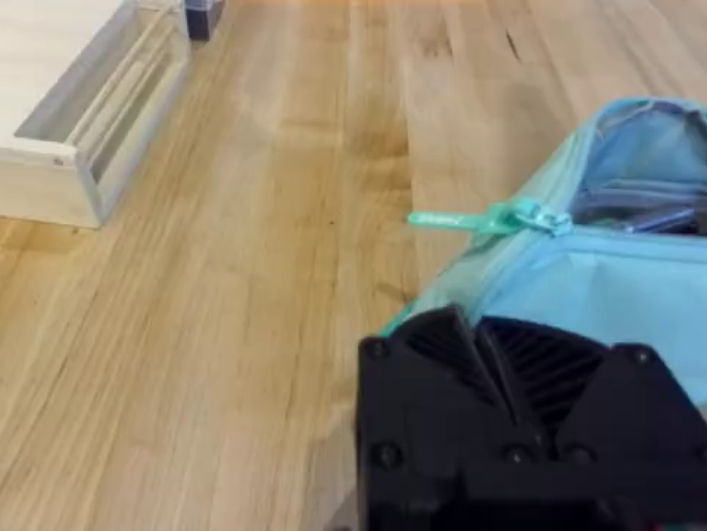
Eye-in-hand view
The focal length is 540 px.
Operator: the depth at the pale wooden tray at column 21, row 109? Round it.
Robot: roughly 28 cm
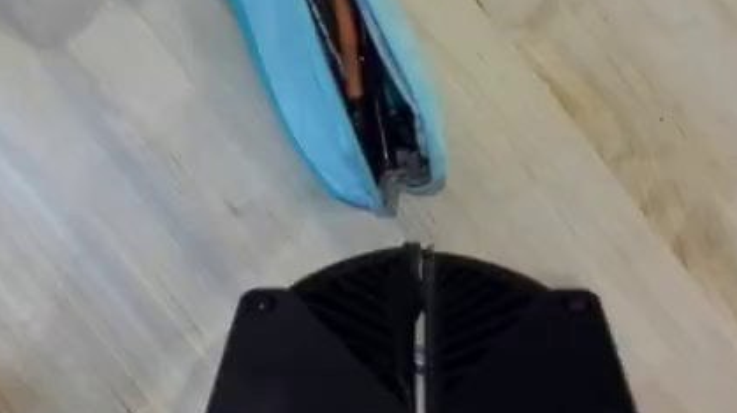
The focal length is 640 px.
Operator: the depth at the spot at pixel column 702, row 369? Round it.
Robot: roughly 42 cm
